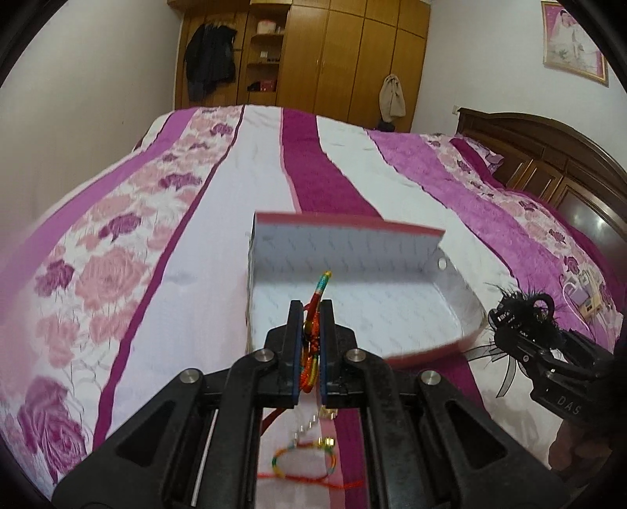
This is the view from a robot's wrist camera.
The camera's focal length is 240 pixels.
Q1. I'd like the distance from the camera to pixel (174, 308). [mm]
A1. Looks like 234 millimetres.

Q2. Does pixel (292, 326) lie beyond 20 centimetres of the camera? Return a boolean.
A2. False

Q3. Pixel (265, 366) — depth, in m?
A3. It's roughly 0.07 metres from the lens.

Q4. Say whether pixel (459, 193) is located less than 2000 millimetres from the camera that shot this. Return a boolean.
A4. True

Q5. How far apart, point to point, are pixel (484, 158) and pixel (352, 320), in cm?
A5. ~157 centimetres

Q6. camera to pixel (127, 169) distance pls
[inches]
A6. That's 22 inches.

